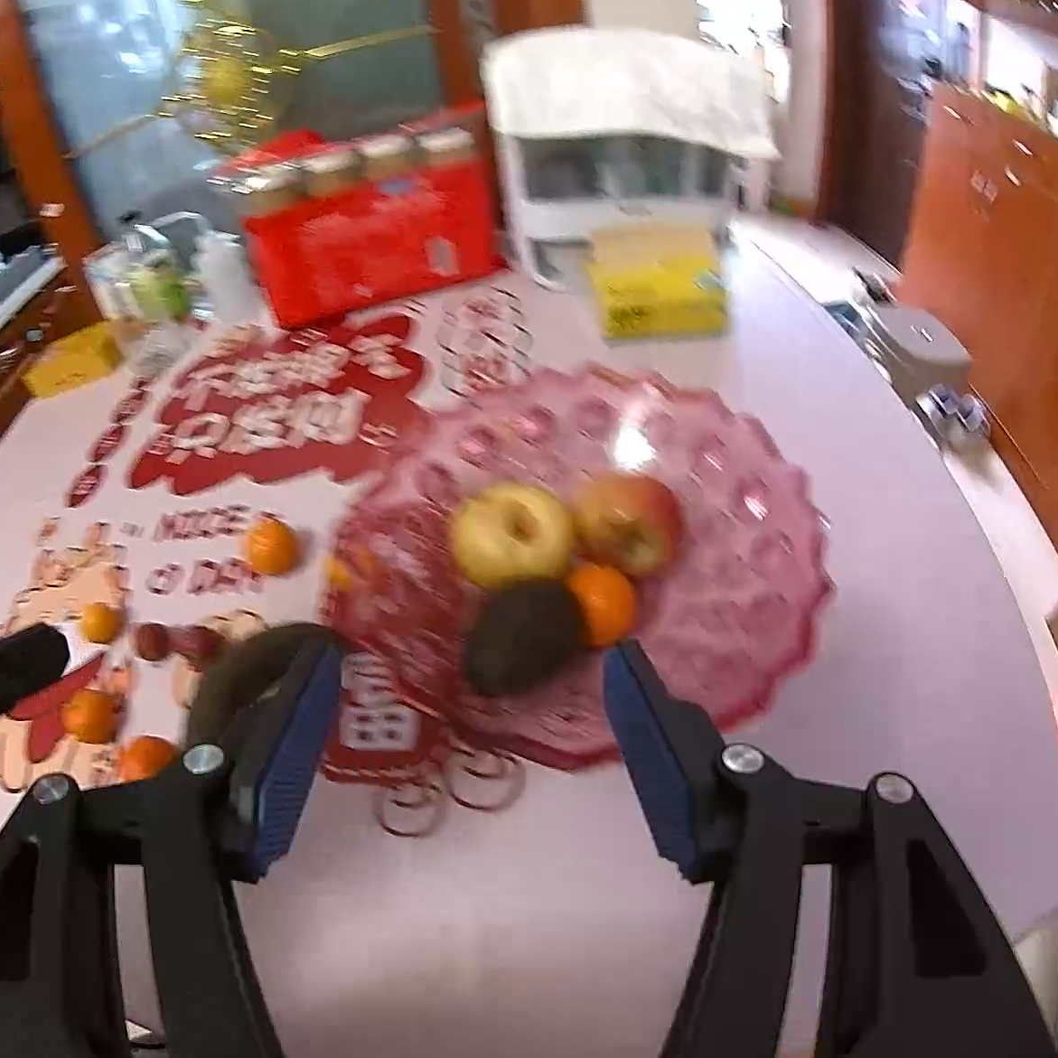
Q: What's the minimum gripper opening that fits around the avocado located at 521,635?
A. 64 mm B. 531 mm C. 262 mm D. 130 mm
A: A. 64 mm
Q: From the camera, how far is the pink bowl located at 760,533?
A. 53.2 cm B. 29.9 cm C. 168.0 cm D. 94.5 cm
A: B. 29.9 cm
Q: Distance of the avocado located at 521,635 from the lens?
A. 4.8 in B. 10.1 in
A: B. 10.1 in
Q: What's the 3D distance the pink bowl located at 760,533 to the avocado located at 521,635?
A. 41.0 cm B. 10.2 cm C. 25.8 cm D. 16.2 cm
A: D. 16.2 cm
